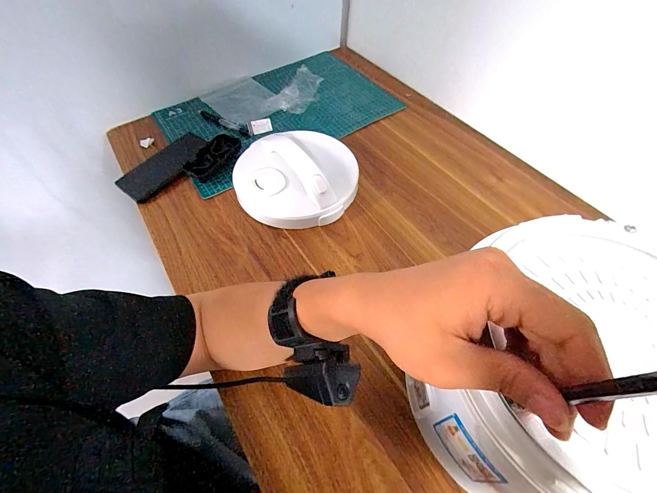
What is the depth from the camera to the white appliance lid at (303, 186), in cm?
51.3
